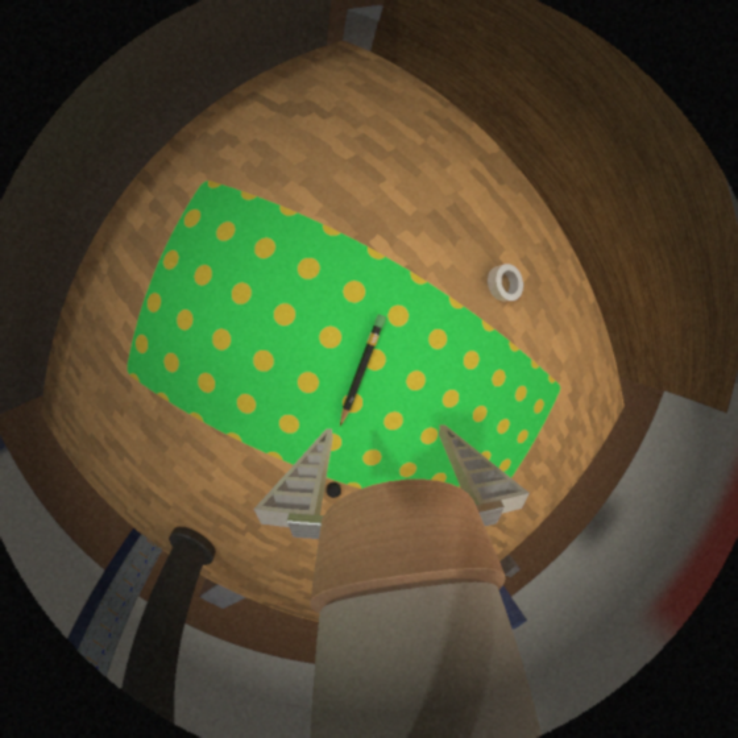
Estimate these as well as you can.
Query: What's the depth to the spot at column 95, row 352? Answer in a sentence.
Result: Along the camera's viewing axis, the spot at column 95, row 352 is 8.4 inches out.
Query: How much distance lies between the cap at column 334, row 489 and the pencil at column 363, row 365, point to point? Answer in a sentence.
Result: The cap at column 334, row 489 and the pencil at column 363, row 365 sit about 6.6 inches from each other.
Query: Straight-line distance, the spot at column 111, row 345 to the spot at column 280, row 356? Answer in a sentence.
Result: The distance separating the spot at column 111, row 345 and the spot at column 280, row 356 is roughly 10.6 inches.
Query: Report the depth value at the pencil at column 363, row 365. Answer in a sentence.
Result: The camera depth at the pencil at column 363, row 365 is 10.9 inches.
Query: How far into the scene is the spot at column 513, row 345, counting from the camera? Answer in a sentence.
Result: Relative to the camera, the spot at column 513, row 345 sits at a depth of 12.4 inches.
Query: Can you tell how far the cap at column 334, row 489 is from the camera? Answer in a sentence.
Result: Relative to the camera, the cap at column 334, row 489 sits at a depth of 11.9 inches.
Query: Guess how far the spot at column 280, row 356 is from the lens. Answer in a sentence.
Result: The estimated depth of the spot at column 280, row 356 from the camera is 10.5 inches.
